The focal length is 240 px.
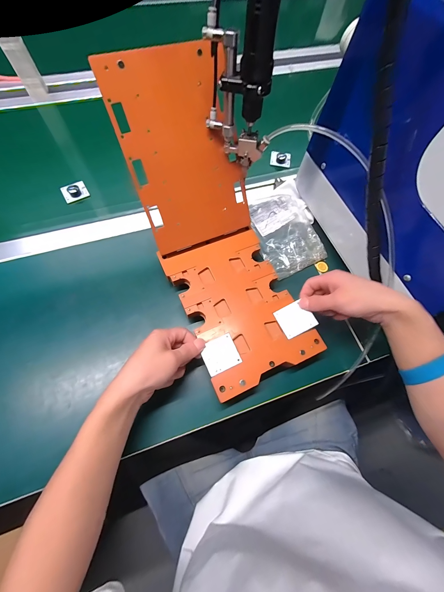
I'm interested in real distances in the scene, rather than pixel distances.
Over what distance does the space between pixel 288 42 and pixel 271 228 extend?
1.287 m

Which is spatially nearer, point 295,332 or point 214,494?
point 295,332

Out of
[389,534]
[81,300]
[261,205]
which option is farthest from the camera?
[261,205]

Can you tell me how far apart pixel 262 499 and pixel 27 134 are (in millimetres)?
981

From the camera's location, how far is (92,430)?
9.41 inches

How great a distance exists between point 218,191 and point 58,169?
2.138 feet

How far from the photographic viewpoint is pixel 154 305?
38.9 centimetres

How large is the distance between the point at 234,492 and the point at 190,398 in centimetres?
20.3

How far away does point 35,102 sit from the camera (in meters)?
0.602

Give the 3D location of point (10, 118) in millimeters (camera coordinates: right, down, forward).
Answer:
(-525, -441, 594)

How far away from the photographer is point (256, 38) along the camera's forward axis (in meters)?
0.231

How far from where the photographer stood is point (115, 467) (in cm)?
26.2

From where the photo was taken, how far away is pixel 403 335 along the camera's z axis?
289mm

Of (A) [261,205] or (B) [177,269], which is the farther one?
(A) [261,205]

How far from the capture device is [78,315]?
0.371m

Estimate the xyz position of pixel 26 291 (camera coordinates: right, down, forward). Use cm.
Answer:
(-31.2, -0.8, 38.1)

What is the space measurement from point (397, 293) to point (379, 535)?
0.256 m

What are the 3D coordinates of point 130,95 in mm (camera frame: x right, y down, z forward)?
(-107, -234, 280)

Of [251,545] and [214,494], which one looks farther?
[214,494]

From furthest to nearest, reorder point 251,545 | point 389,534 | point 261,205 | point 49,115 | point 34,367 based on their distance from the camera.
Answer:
1. point 49,115
2. point 261,205
3. point 34,367
4. point 251,545
5. point 389,534

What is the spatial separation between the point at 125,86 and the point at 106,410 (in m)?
0.359

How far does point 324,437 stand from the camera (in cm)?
47.4

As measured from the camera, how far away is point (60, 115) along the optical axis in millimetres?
652
